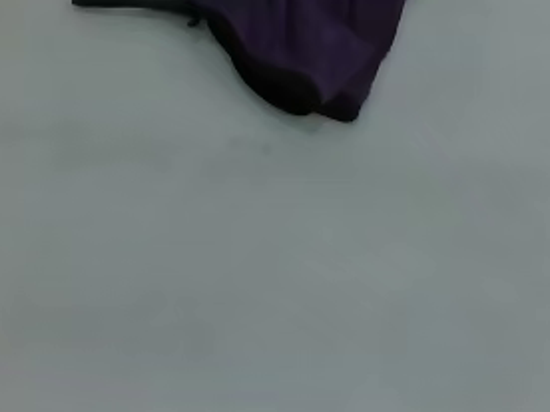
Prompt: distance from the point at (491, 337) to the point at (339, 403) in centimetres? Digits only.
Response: 7.2

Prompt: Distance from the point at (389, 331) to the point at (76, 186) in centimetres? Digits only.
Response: 16.0

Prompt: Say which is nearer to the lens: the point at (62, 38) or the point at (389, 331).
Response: point at (389, 331)

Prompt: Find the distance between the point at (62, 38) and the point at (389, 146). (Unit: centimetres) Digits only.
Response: 17.4

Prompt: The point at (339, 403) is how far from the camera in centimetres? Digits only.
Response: 50.6

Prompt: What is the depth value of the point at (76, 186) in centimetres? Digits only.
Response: 56.2

